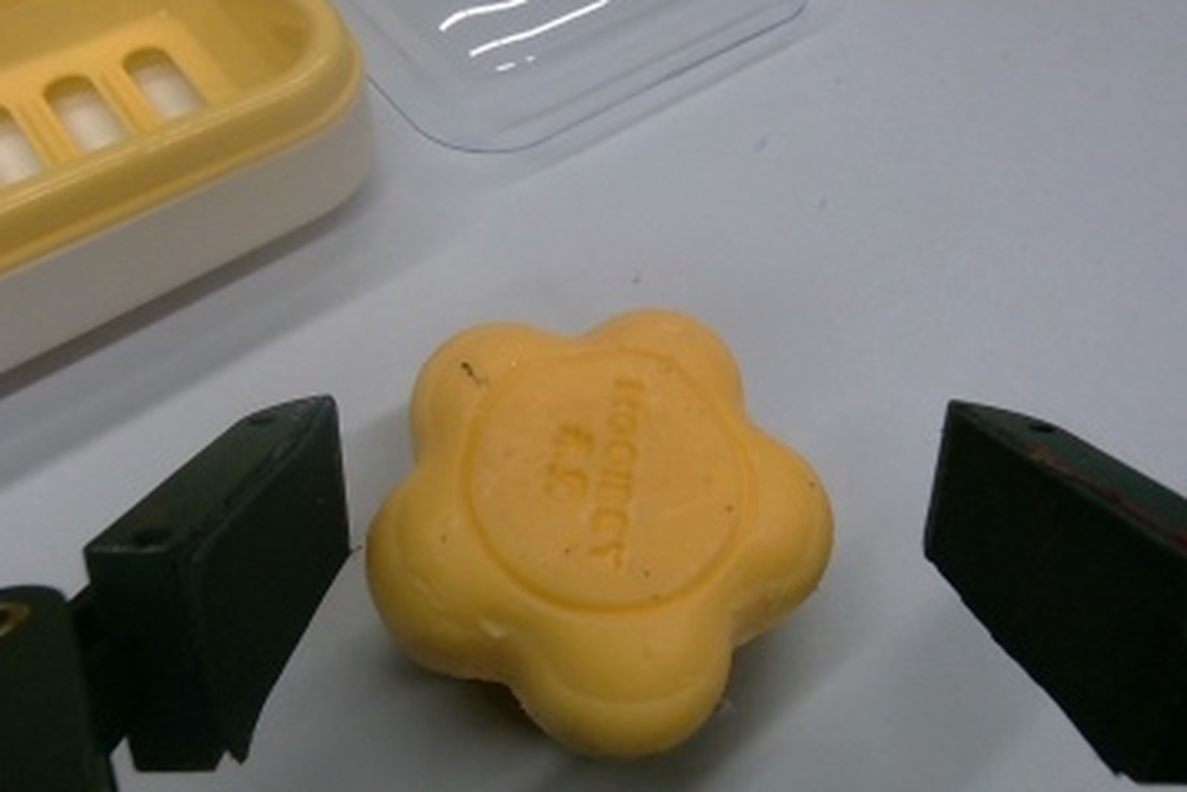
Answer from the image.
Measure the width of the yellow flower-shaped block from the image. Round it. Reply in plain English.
I'd estimate 6 centimetres.
